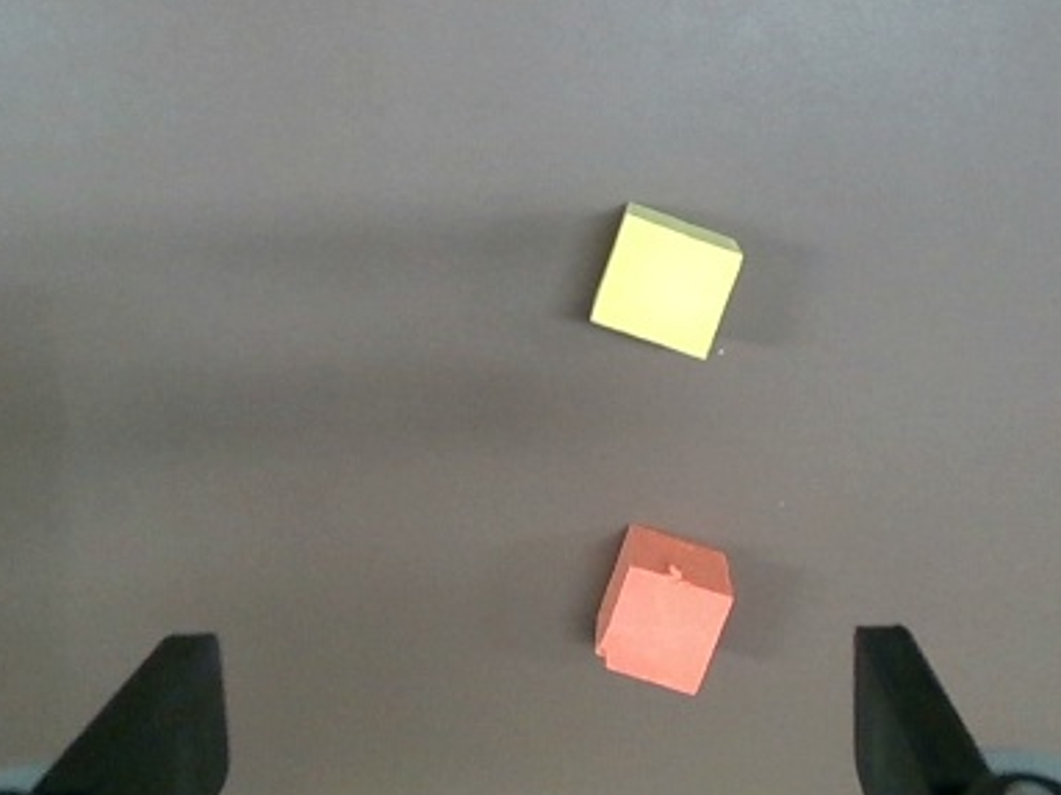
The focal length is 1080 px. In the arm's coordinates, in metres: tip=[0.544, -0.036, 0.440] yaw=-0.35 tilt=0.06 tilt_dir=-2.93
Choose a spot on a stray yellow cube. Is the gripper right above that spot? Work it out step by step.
Stray yellow cube: at (671, 270)
Going straight down, the gripper lands at: (622, 260)
Gap right in the image ≈ 0.025 m
Gap up in the image ≈ -0.006 m
Image right, in the arm's axes = (cos(yaw), sin(yaw)) = (cos(-0.35), sin(-0.35)) = (0.939, -0.343)
Image up, in the arm's axes = (-sin(yaw), cos(yaw)) = (0.343, 0.939)
Move = gap right × image right + gap up × image up = 0.025 × (0.939, -0.343) + (-0.006) × (0.343, 0.939) = (0.021, -0.014) m
New position = tip + move = (0.544, -0.036) + (0.021, -0.014) = (0.565, -0.050) m
Length of the move = √(0.021² + (-0.014)²) = 0.025 m
Lined up (within 0.02 m)? 0.025 ≥ 0.02, so no
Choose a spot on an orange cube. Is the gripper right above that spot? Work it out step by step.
Orange cube: at (666, 608)
Going straight down, the gripper lands at: (622, 260)
Gap right in the image ≈ 0.022 m
Gap up in the image ≈ -0.189 m
Image right, in the arm's axes = (cos(yaw), sin(yaw)) = (cos(-0.35), sin(-0.35)) = (0.939, -0.343)
Image up, in the arm's axes = (-sin(yaw), cos(yaw)) = (0.343, 0.939)
Move = gap right × image right + gap up × image up = 0.022 × (0.939, -0.343) + (-0.189) × (0.343, 0.939) = (-0.044, -0.185) m
New position = tip + move = (0.544, -0.036) + (-0.044, -0.185) = (0.500, -0.221) m
Length of the move = √((-0.044)² + (-0.185)²) = 0.190 m
Lined up (within 0.02 m)? 0.190 ≥ 0.02, so no
